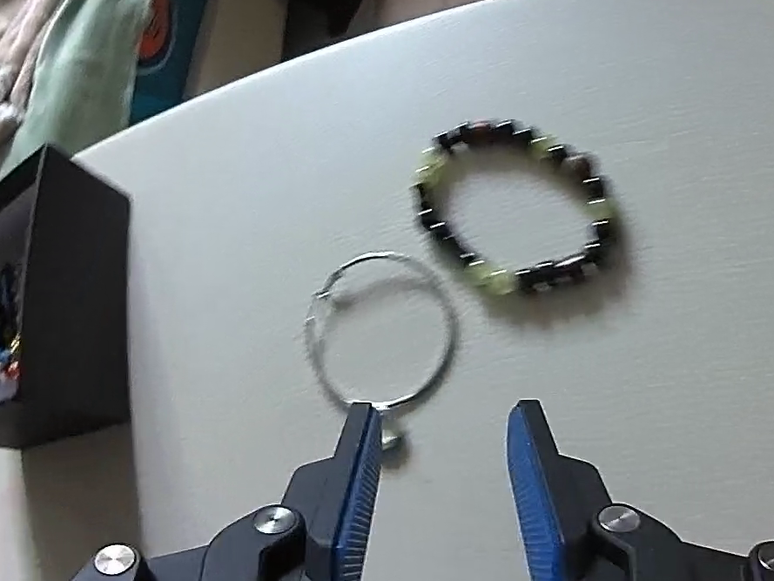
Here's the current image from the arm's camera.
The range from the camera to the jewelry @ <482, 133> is 7.0 inches.
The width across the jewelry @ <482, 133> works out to 2.4 inches.
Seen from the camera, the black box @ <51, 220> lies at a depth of 7.0 inches.
